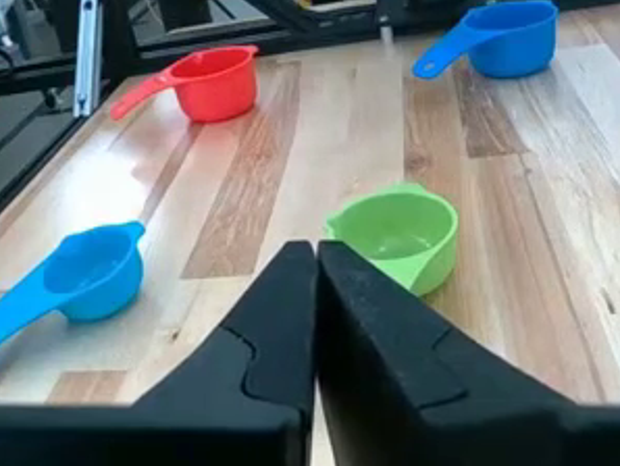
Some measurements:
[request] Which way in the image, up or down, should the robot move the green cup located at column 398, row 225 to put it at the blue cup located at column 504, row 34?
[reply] up
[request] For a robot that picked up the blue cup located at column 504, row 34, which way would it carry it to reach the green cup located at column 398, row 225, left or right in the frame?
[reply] left
